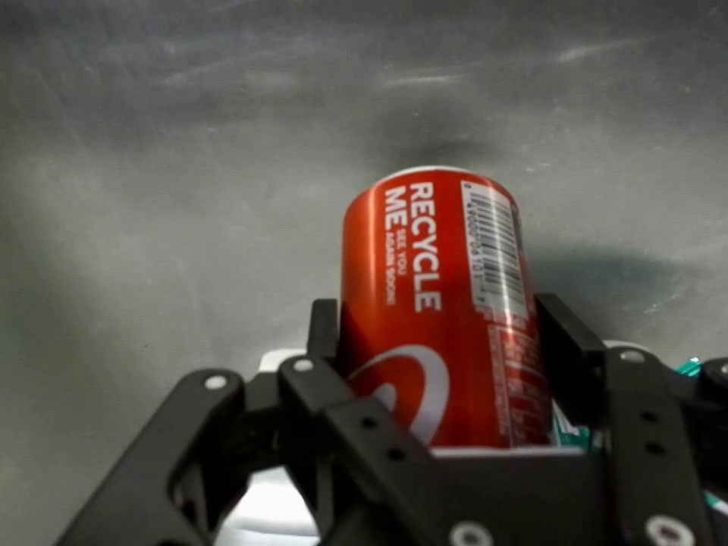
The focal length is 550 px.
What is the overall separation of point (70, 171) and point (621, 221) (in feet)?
0.658

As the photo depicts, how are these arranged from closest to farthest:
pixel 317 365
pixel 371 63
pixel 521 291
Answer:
pixel 317 365, pixel 521 291, pixel 371 63

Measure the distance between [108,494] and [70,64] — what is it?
0.141 metres

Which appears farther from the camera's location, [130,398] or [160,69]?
[130,398]

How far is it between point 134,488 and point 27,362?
13.7 centimetres

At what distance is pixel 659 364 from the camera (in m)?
0.118

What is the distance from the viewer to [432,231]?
148 millimetres

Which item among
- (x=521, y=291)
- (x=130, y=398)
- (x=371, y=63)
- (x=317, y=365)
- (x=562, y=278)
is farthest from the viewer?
(x=130, y=398)

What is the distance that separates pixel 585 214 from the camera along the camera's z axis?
0.208m

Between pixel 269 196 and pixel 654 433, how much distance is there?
0.497 ft

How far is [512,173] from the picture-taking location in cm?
19.7

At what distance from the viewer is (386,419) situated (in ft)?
0.312

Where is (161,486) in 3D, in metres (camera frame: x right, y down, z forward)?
(-0.032, 0.033, 0.085)

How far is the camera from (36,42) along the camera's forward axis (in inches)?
6.36

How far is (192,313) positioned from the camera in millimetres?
250

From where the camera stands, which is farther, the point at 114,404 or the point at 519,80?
the point at 114,404

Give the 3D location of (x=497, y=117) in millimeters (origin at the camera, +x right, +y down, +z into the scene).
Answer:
(43, -51, 182)

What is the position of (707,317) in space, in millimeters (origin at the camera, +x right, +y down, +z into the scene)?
(143, 18, 240)

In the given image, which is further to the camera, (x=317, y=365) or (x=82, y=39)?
(x=82, y=39)

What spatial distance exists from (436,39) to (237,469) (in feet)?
0.428

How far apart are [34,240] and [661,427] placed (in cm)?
19.6

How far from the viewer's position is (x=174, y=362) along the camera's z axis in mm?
271

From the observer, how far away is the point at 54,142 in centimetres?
18.3
